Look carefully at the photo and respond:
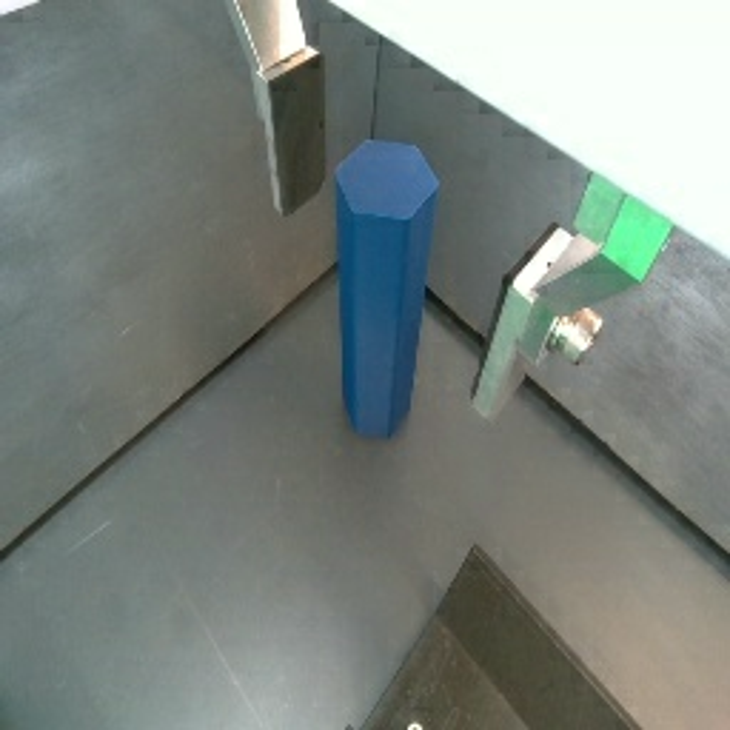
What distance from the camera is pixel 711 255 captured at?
0.281 meters

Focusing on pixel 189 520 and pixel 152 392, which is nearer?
pixel 189 520

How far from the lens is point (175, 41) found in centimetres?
31.7

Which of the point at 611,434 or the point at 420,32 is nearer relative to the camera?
the point at 420,32

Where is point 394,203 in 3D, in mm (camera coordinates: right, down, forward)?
(18, -57, 207)

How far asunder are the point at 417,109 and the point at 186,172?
0.639ft

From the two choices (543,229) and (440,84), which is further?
(440,84)

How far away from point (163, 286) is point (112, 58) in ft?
0.386

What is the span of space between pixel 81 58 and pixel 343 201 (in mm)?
210

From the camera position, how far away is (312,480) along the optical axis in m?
0.308

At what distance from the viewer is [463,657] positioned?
250 mm

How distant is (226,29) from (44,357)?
22.0 centimetres

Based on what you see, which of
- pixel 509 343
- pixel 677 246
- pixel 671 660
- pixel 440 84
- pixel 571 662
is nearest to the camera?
pixel 509 343

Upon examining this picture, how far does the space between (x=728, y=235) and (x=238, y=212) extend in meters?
0.327

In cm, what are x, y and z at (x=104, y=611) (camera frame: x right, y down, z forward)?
(-15.3, 11.1, 26.8)

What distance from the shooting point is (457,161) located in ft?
1.198

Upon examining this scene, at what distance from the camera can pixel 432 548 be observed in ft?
0.937

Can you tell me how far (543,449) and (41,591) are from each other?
33.7 cm

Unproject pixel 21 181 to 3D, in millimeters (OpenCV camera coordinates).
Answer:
(-208, -87, 275)

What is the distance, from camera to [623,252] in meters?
0.088

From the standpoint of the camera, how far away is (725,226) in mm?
63

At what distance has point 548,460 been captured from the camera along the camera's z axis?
31.5 centimetres

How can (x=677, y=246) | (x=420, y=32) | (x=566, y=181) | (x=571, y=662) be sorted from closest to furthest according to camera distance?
(x=420, y=32), (x=571, y=662), (x=677, y=246), (x=566, y=181)
